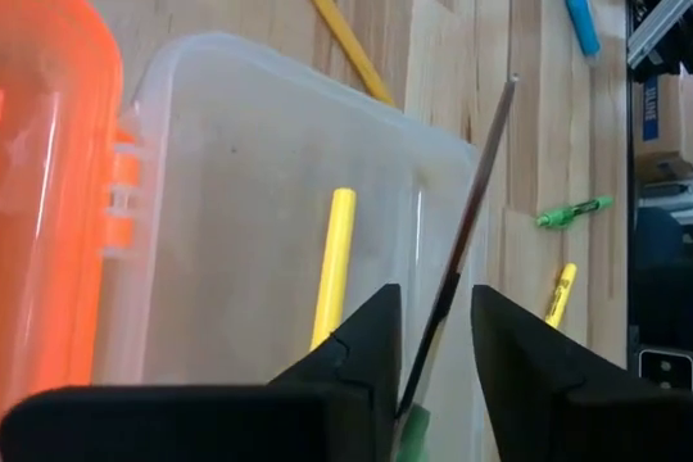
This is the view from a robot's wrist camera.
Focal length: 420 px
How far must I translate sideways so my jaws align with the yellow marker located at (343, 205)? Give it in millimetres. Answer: left: 34 millimetres
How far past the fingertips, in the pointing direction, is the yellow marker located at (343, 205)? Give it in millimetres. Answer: 58 millimetres
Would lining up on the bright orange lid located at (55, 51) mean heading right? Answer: nope
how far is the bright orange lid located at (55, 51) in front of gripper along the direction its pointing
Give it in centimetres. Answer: 0.9 centimetres
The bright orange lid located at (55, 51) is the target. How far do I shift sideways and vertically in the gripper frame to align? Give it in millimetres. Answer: left: 92 millimetres, up: 63 millimetres
